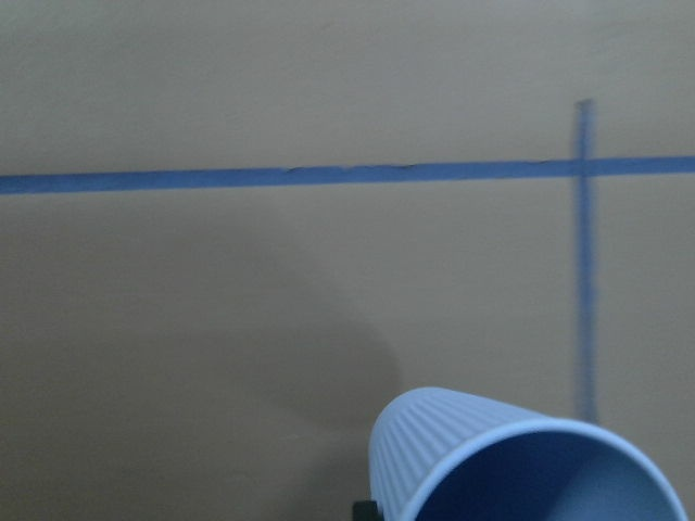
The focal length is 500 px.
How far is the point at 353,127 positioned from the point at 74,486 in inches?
9.56

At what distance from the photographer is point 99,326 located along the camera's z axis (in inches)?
10.49

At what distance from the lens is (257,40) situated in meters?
0.27

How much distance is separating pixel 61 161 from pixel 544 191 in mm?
263

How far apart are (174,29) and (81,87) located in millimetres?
58

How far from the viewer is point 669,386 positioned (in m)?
0.29

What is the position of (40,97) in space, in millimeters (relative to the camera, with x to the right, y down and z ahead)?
(-162, -87, 265)

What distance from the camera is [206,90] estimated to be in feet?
0.89

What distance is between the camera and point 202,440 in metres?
0.27

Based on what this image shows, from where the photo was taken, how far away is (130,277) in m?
0.27

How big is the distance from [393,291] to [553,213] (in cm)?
10.1

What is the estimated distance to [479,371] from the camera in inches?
11.08

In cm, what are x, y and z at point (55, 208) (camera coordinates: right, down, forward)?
(-15.4, -2.8, 26.5)

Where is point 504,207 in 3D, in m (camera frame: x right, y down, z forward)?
(0.088, -0.031, 0.283)

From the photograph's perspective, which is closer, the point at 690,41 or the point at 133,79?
the point at 133,79

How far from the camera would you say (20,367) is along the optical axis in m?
0.26

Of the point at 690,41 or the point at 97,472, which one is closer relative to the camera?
the point at 97,472

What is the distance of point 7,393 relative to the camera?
26.3 cm

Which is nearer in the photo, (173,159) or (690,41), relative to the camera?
(173,159)

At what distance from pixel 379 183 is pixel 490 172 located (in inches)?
2.47

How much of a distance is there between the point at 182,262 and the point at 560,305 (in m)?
0.21
